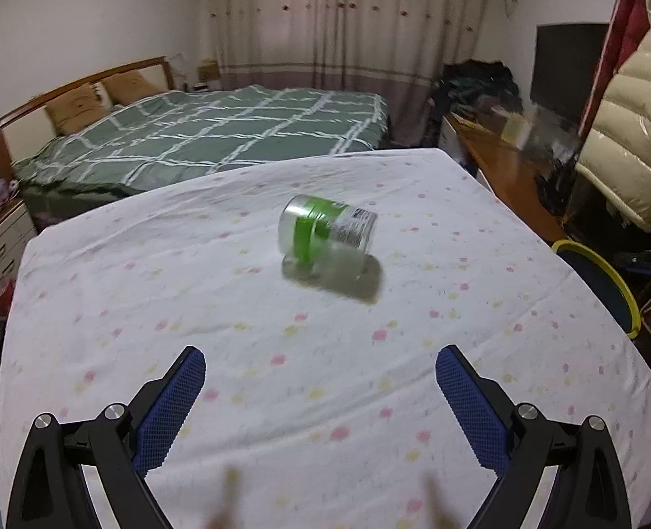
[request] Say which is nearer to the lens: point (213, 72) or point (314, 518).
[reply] point (314, 518)
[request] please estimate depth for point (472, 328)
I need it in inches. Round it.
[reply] 8 inches
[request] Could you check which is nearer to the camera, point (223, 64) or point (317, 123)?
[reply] point (317, 123)
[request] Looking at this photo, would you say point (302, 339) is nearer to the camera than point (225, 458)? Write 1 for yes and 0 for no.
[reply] 0
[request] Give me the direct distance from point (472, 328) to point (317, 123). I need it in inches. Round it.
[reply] 47 inches
